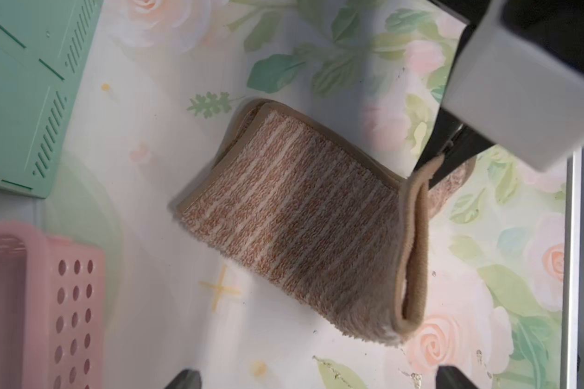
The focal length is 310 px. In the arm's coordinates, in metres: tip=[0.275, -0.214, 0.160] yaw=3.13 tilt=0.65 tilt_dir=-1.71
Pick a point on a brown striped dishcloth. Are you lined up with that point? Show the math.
Brown striped dishcloth: pixel (298, 206)
Going straight down, the gripper lands at: (303, 294)
Offset right in the picture ≈ -0.004 m
Offset up in the picture ≈ 0.063 m
Picture right, in the arm's axes = (cos(yaw), sin(yaw)) = (cos(3.13), sin(3.13)) = (-1.000, 0.012)
Picture up, in the arm's axes = (-sin(yaw), cos(yaw)) = (-0.012, -1.000)
Move = offset right * picture right + offset up * picture up = -0.004 * (-1.000, 0.012) + 0.063 * (-0.012, -1.000) = (0.003, -0.063) m
Goal = tip + move = (0.275, -0.214) + (0.003, -0.063) = (0.278, -0.277) m
Length of the move = sqrt(0.003^2 + (-0.063)^2) = 0.063 m
Lined up (within 0.02 m)? 0.063 >= 0.02, so no
